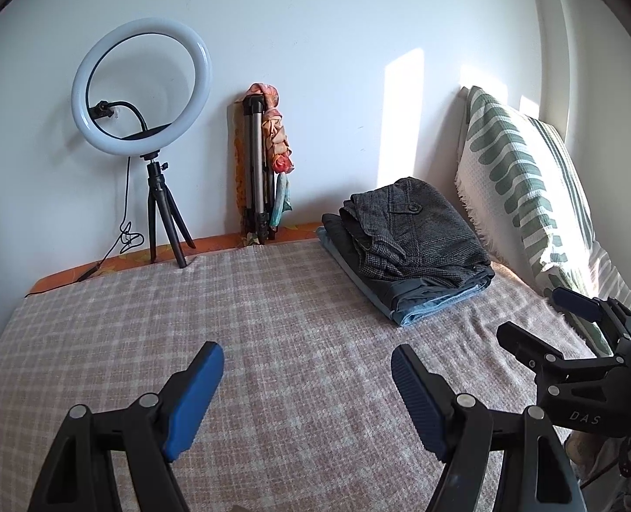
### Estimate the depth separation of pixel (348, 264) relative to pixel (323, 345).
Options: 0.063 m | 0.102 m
0.102 m

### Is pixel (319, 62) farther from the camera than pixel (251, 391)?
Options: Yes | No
Yes

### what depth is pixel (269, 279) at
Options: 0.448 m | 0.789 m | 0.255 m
0.448 m

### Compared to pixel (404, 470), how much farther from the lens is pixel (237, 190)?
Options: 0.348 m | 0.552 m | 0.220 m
0.348 m

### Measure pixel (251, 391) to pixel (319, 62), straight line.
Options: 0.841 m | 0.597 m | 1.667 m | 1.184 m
0.597 m

